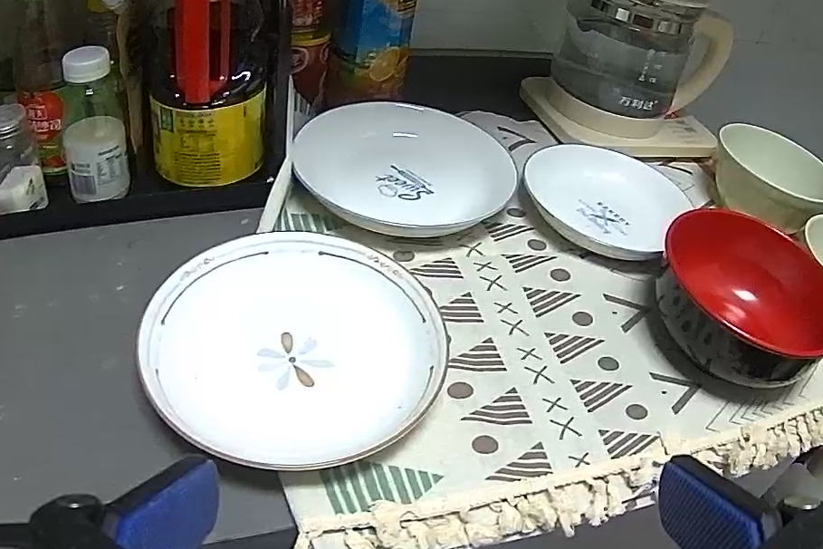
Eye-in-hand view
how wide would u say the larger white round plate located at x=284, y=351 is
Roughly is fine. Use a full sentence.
The physical width of the larger white round plate located at x=284, y=351 comes out to 198 millimetres.

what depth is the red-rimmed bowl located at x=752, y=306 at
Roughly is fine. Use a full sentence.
The red-rimmed bowl located at x=752, y=306 appears at a camera distance of 537 millimetres.

